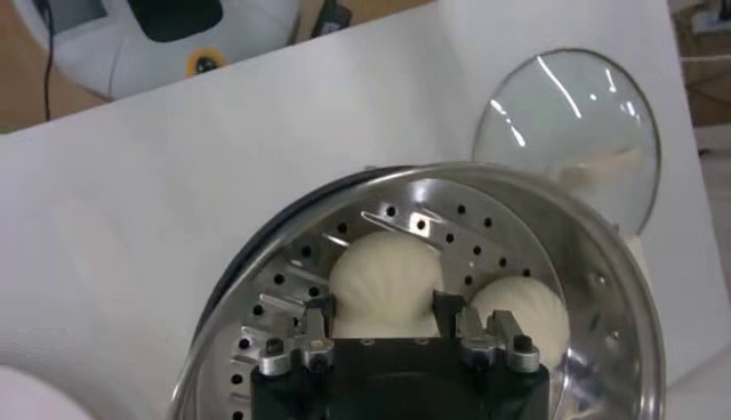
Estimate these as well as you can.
(1) In this image, is the surface at (182, 33) over 100 centimeters away from the camera? Write 1 for yes and 0 for no.
Solution: 0
(2) Which is the closer of the two, the surface at (216, 61) or the surface at (521, 198)?
Solution: the surface at (521, 198)
(3) The surface at (655, 62) is how far from the camera?
Solution: 50.9 centimeters
(4) I'm trying to figure out if the surface at (119, 45) or the surface at (535, 182) is closer to the camera. Which?
Solution: the surface at (535, 182)
(5) How far does the surface at (385, 330) lie from the point of view of this shot?
Solution: 22.1 centimeters
(6) What's the spatial distance between the surface at (119, 45) and the surface at (521, 198)?
Solution: 88.7 centimeters
